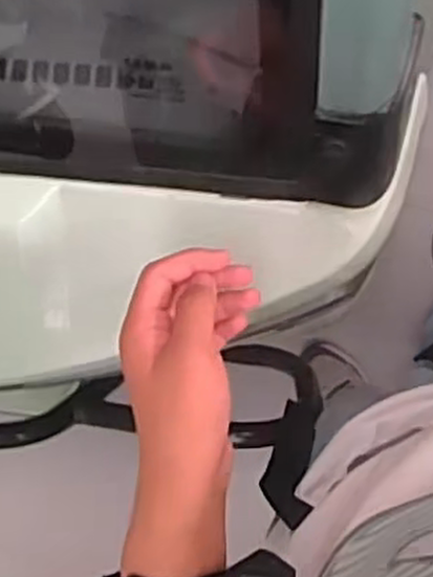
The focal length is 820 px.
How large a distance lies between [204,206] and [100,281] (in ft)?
0.319

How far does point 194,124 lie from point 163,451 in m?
0.274

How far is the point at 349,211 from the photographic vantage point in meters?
0.505

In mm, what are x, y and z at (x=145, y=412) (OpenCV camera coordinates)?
(-37, 67, 445)

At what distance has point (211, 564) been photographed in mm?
441

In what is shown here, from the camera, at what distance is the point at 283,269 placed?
0.528 m

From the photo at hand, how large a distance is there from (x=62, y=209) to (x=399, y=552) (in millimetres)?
307

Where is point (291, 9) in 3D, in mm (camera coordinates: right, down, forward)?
(37, -132, 395)

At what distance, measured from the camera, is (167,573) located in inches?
16.78

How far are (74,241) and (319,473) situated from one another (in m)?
0.229

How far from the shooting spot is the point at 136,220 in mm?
551

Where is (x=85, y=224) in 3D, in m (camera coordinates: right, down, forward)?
(-0.085, -0.041, 0.560)

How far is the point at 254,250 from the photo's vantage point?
0.531 m

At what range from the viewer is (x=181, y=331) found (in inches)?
17.62

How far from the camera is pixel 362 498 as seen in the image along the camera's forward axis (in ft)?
1.627

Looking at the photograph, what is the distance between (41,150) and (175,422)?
0.888 feet

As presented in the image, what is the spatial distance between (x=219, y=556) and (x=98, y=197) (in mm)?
242

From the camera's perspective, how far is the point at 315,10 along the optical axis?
0.389 meters
